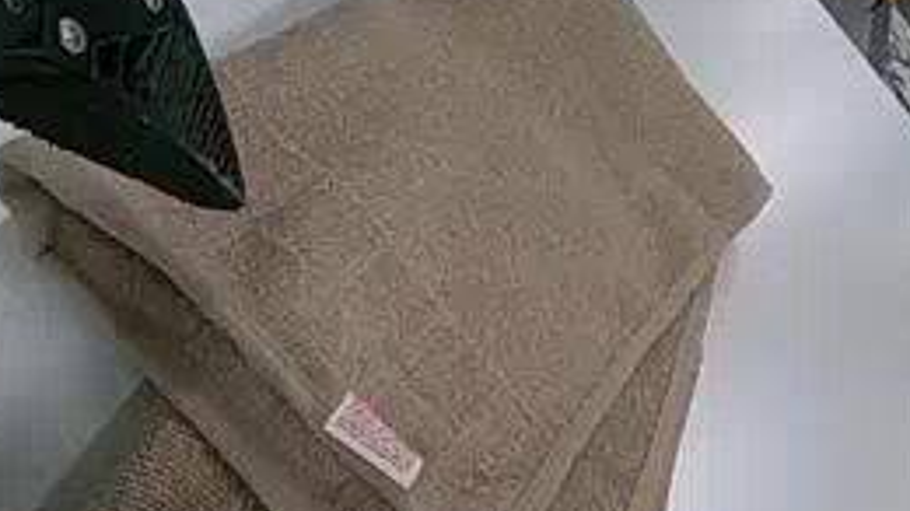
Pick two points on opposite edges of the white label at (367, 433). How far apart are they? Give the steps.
Physical span: about 2.7 cm
Endpoints: (338, 412), (417, 469)
Span in the image = sqrt((417 - 338)^2 + (469 - 412)^2) = 97 px
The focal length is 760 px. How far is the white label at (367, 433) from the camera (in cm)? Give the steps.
Depth = focal length * physical span / span in the image = 760 * 2.7 / 97 = 21.2 cm
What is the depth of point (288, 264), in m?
0.221
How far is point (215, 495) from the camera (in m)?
0.193
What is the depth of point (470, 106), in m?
0.287
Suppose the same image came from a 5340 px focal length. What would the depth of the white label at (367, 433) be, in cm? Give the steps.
Depth = focal length * physical span / span in the image = 5340 * 2.7 / 97 = 148.6 cm
